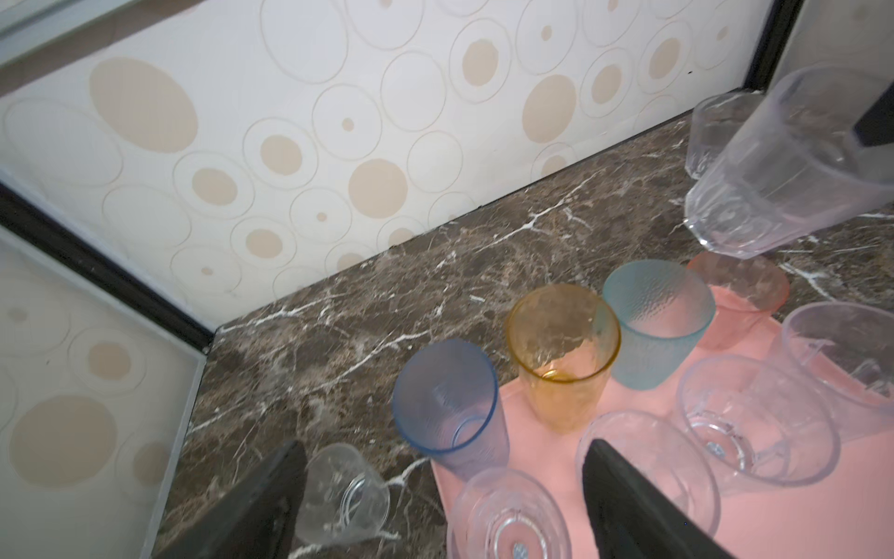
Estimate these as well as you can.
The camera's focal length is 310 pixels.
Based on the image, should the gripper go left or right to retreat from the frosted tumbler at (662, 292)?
left
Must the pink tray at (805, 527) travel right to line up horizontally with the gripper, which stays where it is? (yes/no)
no
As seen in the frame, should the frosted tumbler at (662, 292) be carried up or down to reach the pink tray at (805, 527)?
down
